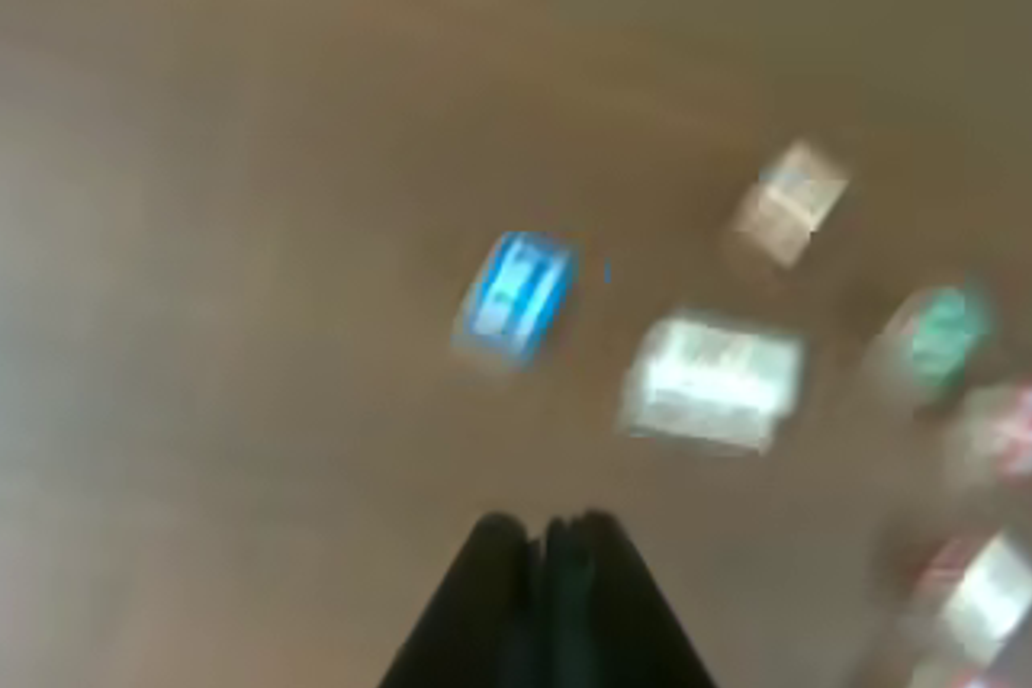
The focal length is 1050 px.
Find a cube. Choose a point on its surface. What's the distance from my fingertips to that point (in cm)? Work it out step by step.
Where the fingertips would meet: at (546, 565), depth ≈ 9.5 cm
Cube: at (715, 380), depth ≈ 42.0 cm
Forward = object depth - fingertip depth = 42.0 - 9.5 = 32.5 cm
Right of the fingertips ≈ 6.5 cm
Down from the fingertips ≈ 4.1 cm
Distance = √(forward² + right² + down²) = √(32.5² + 6.5² + 4.1²) = 33.4 cm
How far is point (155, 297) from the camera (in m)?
0.402
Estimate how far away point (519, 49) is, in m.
0.477
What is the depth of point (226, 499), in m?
0.388
